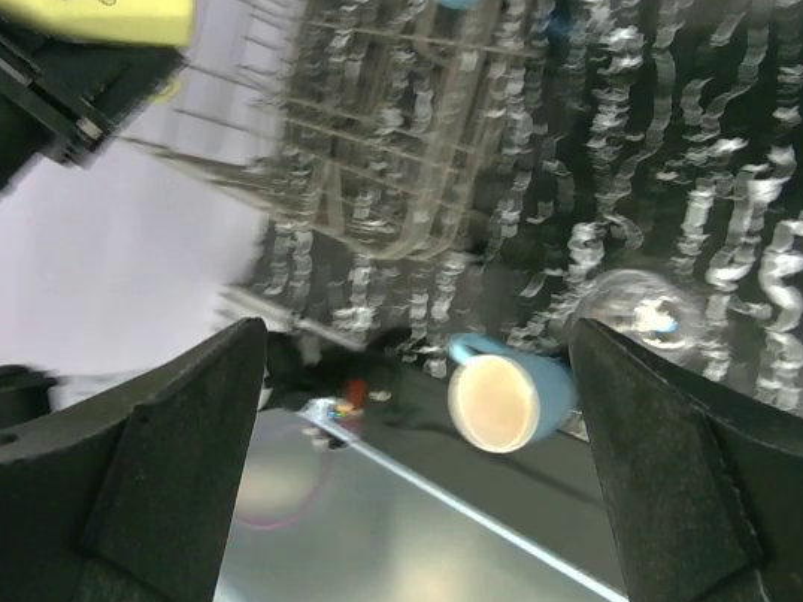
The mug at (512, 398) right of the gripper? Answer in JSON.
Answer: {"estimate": true}
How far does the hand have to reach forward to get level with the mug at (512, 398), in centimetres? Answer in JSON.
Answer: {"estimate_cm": 15}
